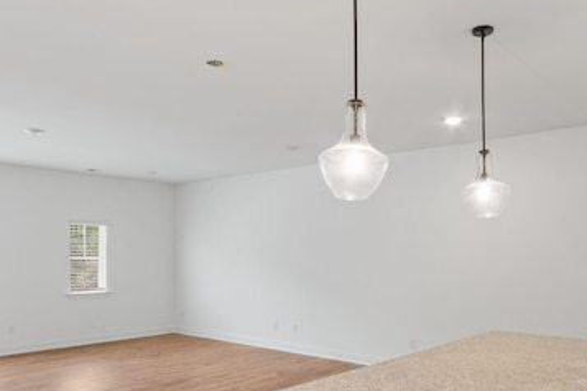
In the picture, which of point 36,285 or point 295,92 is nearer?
point 295,92

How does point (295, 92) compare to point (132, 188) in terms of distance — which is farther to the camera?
point (132, 188)

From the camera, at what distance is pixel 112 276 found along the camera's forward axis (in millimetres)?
8453

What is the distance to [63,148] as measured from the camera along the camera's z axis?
6.28 metres

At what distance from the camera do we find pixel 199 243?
8732 mm

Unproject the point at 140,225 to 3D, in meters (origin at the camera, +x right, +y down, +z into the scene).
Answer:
(-2.53, 0.55, 8.86)

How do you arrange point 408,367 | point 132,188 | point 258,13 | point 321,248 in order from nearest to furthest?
point 408,367 → point 258,13 → point 321,248 → point 132,188

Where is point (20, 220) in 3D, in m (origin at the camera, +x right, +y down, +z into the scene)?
(-3.78, 0.40, 7.54)

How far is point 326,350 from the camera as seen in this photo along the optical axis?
6.64 meters

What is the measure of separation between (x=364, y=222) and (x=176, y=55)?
367 cm

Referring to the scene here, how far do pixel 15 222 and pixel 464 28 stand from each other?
6788 millimetres

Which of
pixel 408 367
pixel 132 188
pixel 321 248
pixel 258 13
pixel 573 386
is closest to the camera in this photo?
pixel 573 386

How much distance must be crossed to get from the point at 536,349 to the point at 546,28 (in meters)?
1.77

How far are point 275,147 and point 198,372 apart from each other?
2.80 m

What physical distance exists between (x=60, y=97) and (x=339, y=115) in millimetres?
2239

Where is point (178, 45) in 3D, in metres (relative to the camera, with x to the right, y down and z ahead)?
(-0.66, -0.87, 3.21)

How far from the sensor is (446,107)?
14.1 ft

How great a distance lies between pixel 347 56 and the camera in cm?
329

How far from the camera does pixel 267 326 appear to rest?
751 centimetres

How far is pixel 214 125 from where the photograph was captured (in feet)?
16.8

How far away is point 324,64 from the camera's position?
136 inches

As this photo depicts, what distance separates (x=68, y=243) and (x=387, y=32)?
659cm

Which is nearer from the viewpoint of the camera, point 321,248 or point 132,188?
point 321,248
